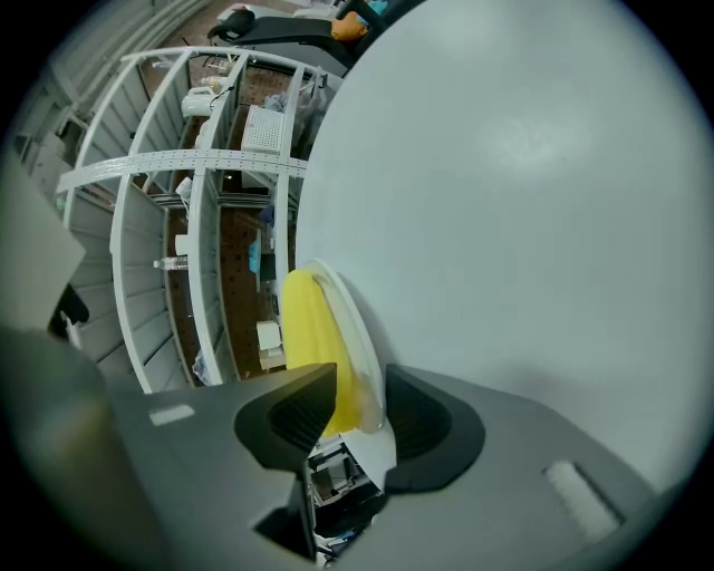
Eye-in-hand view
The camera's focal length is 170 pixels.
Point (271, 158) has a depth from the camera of 0.679 m.
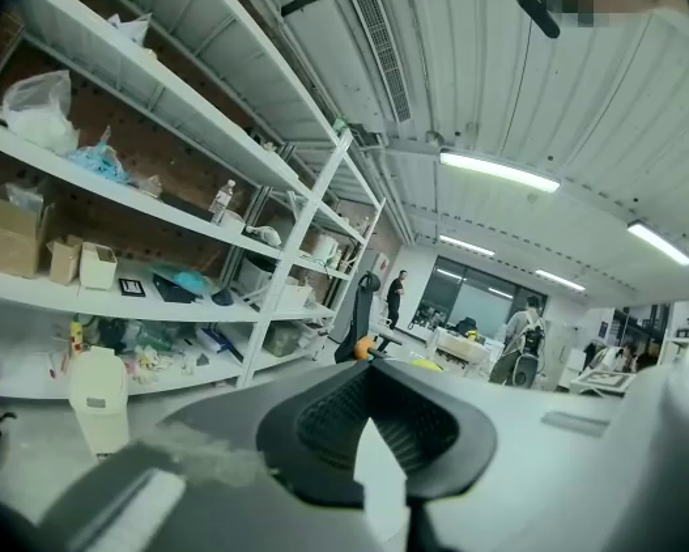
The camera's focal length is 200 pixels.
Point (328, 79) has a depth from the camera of 1.234 m.
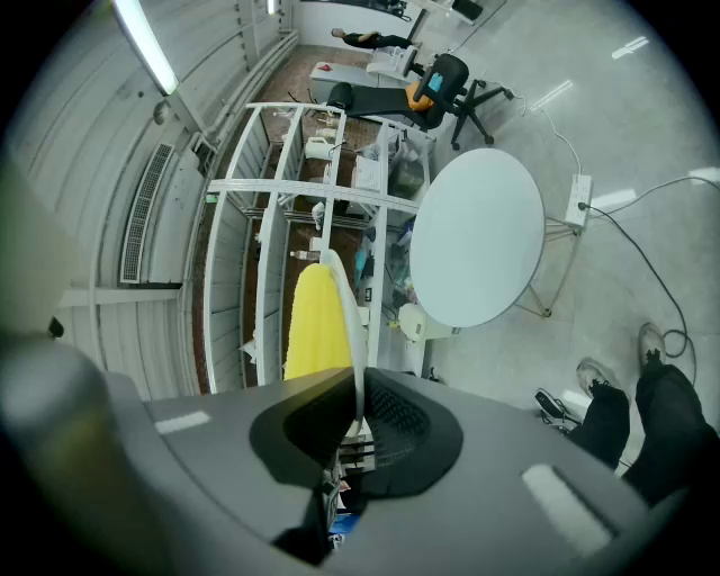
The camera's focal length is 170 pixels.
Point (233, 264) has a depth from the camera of 1.324 m.
